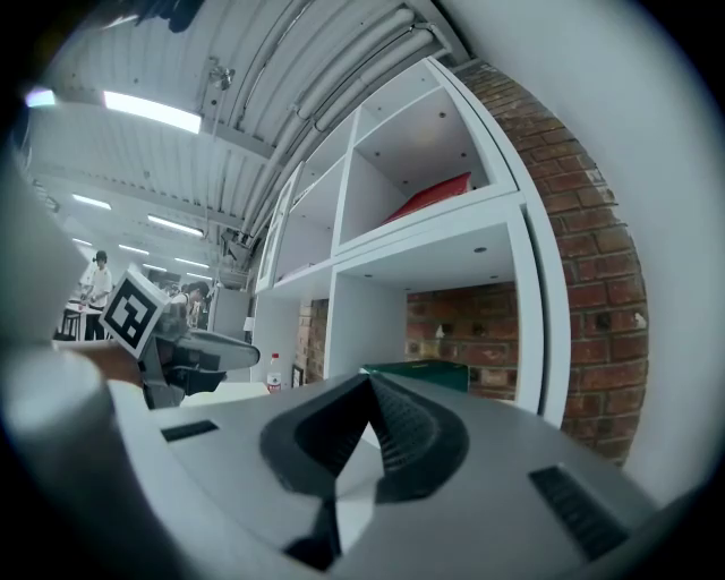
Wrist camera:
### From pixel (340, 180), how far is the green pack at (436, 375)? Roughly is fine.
561 millimetres

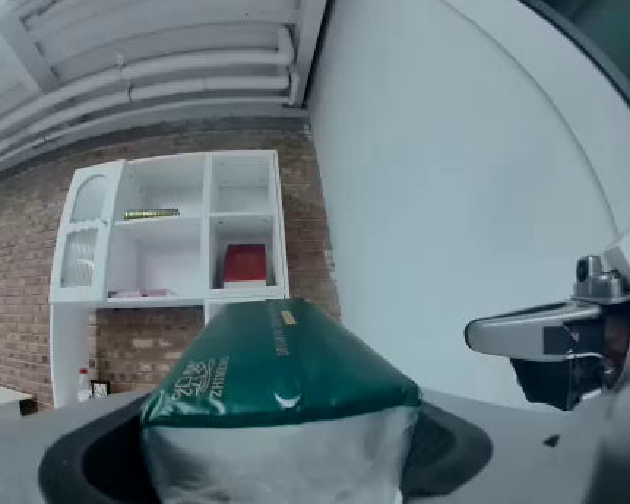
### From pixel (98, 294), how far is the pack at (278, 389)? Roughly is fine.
933 millimetres

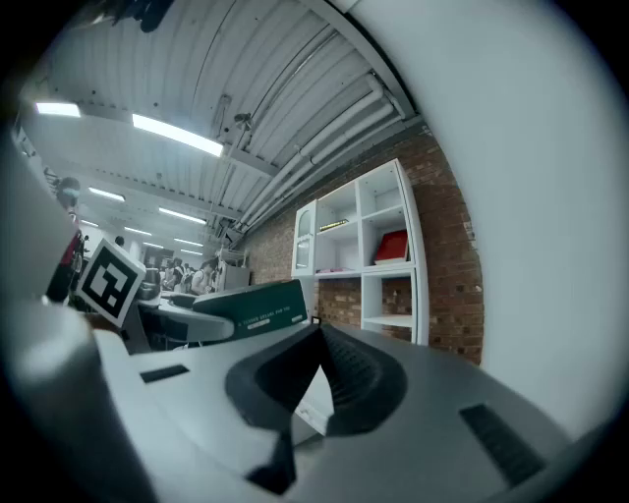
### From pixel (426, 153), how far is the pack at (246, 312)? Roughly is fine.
1441 millimetres

